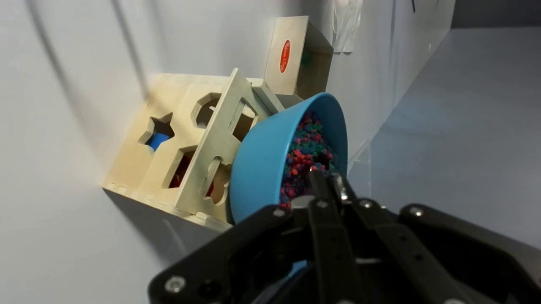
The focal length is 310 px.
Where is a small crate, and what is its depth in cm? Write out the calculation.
Pixel: (203, 110)
Edges: (164, 210), (224, 76)
Apparent size = √((224 - 164)² + (210 - 76)²) = 147 px
Physical size ≈ 13.7 cm
Distance = focal length × physical size / apparent size = 310 × 13.7 / 147 = 28.9 cm
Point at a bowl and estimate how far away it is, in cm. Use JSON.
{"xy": [262, 153], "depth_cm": 23.5}
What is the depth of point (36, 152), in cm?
25.7
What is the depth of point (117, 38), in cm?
30.0
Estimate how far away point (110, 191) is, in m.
0.318
